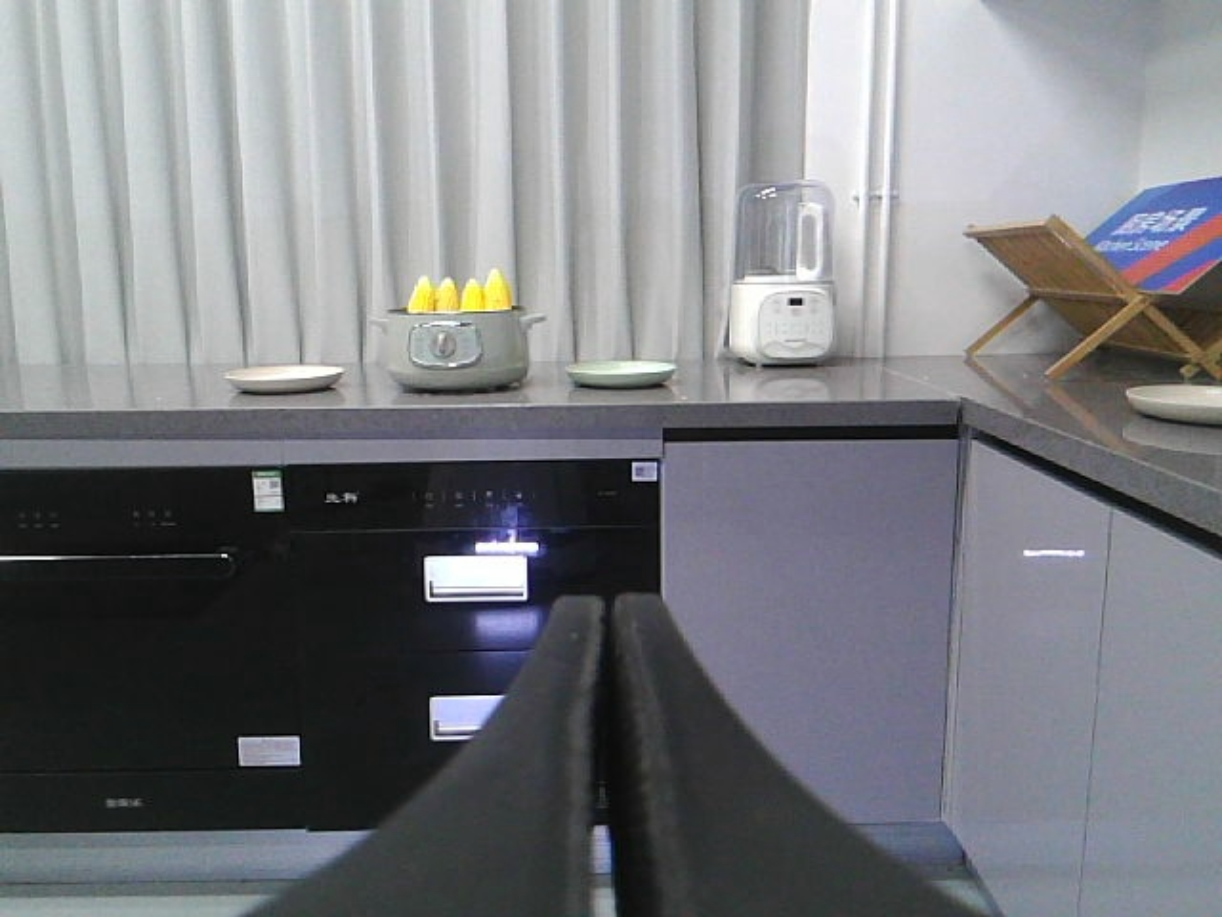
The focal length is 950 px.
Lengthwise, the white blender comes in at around 0.36 metres.
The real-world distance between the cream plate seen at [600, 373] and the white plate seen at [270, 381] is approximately 0.55 metres.
